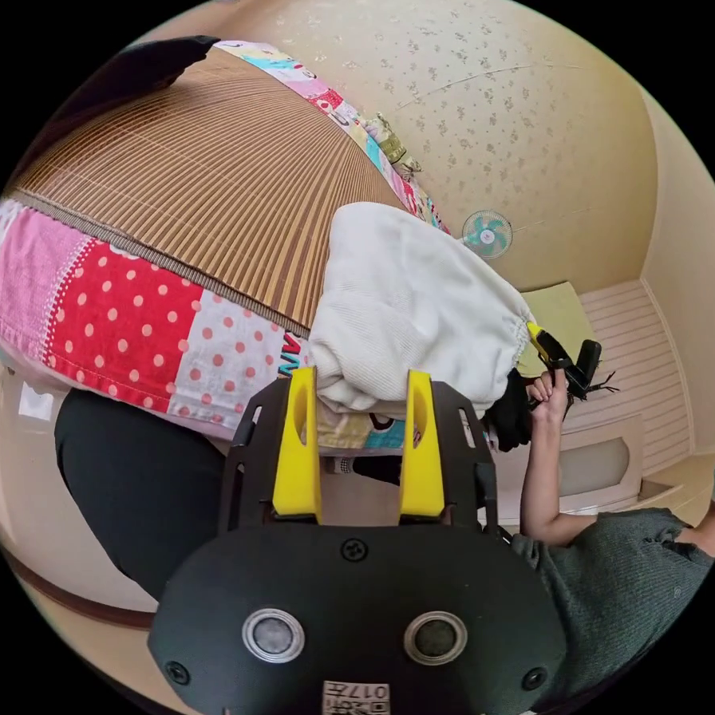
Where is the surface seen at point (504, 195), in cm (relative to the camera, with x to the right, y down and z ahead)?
(123.7, -142.6, 138.9)

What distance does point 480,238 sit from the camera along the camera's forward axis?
154.5 cm

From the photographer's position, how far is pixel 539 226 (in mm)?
1529

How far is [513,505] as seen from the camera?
6.152 ft

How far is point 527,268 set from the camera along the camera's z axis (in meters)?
2.014

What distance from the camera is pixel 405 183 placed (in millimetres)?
1217

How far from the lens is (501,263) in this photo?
2.049m

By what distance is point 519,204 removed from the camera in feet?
4.666

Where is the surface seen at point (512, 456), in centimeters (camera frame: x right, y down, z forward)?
(179.7, 112.3, 205.9)

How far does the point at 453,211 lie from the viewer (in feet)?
5.448

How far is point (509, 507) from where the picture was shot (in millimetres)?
1897
